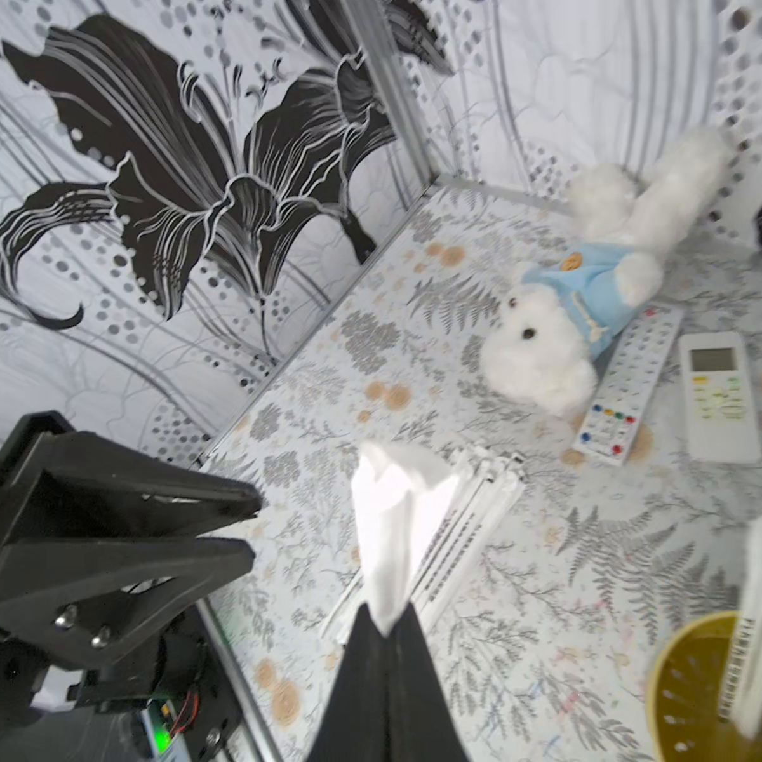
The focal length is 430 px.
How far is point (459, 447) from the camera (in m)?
0.518
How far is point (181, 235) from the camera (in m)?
0.606
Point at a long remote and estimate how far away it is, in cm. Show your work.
Location: (608, 430)
Opposite edges: (597, 456), (660, 303)
Size in the image = √((660 - 597)² + (456 - 303)²) = 165 px
Physical size ≈ 17.6 cm
Distance = focal length · physical size / size in the image = 430 · 17.6 / 165 = 45.9 cm
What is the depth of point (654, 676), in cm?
23.4
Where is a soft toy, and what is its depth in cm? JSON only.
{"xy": [574, 303], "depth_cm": 43.3}
